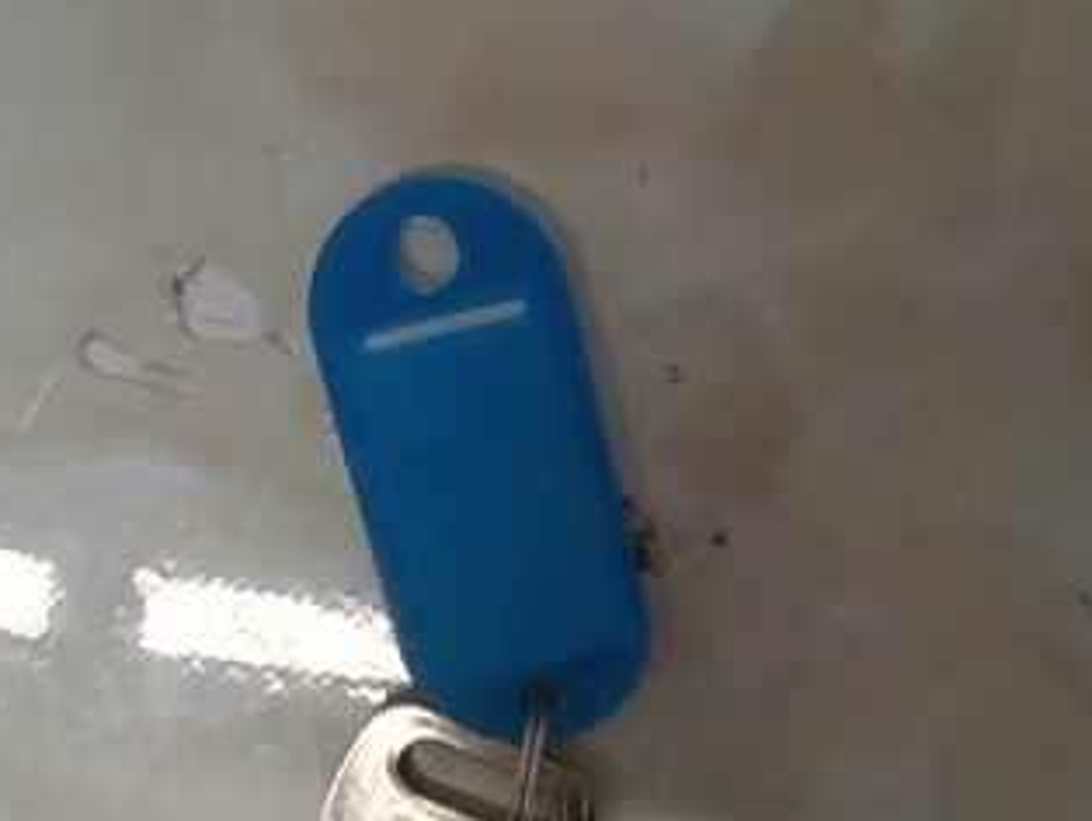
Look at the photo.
Please, the length of the blue-capped key located at x=446, y=321?
0.05m

I'm curious how wide the blue-capped key located at x=446, y=321 is.
0.02m

